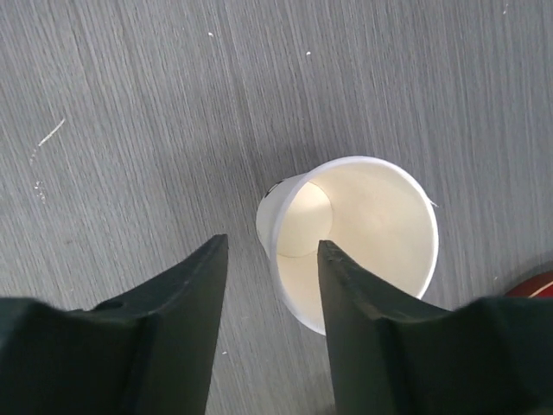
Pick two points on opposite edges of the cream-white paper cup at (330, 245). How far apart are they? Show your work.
Actual size ≈ 8.5 cm
Endpoints: (270, 268), (432, 208)
Size in the image = √((432 - 270)² + (268 - 208)²) = 173 px
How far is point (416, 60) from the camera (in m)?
0.277
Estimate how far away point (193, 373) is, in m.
0.092
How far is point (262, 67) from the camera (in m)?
0.248
